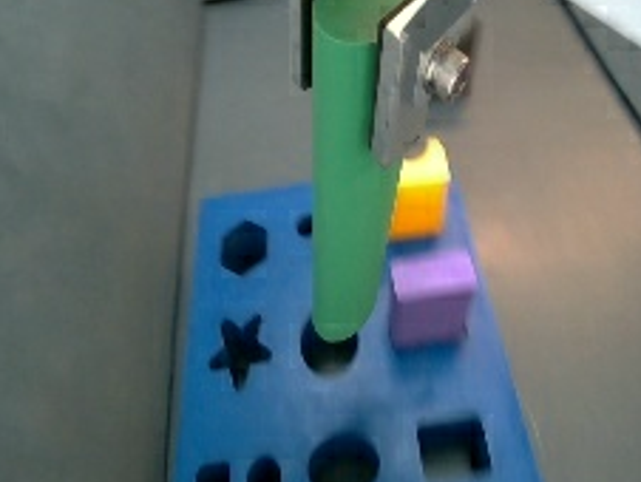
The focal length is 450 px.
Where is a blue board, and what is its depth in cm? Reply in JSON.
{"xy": [384, 449], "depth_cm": 28.6}
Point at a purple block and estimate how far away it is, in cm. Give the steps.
Location: (432, 290)
Endpoints: (392, 299), (469, 299)
Size in the image = 469 − 392 = 77 px
True size ≈ 5.2 cm
Depth = focal length × true size ÷ size in the image = 450 × 5.2 ÷ 77 = 30.4 cm
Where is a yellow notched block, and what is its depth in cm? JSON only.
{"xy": [421, 202], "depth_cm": 34.4}
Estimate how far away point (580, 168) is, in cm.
45.4
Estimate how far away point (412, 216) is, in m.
0.352
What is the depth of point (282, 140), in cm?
50.6
